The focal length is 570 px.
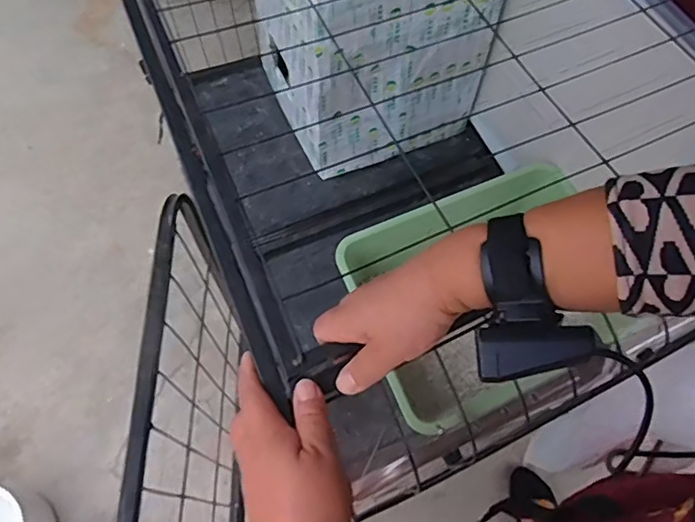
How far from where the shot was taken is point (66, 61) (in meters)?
1.70

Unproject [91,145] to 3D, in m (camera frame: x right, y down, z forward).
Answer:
(-0.706, -0.326, 1.592)

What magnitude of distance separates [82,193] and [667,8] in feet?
4.55

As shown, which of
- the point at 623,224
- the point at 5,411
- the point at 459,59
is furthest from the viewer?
the point at 5,411

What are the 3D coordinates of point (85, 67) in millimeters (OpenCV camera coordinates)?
(-788, -588, 1698)

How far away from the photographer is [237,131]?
4.689 ft

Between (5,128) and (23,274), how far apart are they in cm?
44.5

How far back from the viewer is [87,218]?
4.889ft

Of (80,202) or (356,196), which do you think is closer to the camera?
(356,196)

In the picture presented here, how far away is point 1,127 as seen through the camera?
5.179ft

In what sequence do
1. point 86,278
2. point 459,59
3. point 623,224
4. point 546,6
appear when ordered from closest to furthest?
point 623,224 < point 546,6 < point 459,59 < point 86,278

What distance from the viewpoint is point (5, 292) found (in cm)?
142.4

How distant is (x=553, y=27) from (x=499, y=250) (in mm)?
853

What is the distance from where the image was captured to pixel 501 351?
357mm

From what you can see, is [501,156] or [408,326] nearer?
[408,326]

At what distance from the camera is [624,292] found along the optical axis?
0.32 m

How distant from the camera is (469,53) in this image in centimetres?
116.9

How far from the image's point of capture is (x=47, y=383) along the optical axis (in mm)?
1330

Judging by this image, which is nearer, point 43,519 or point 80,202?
point 43,519

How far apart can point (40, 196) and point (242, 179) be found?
55.5cm

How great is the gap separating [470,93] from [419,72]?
0.19 metres

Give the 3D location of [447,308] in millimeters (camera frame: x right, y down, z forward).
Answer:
(64, 28, 365)

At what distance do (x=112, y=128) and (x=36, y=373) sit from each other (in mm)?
681
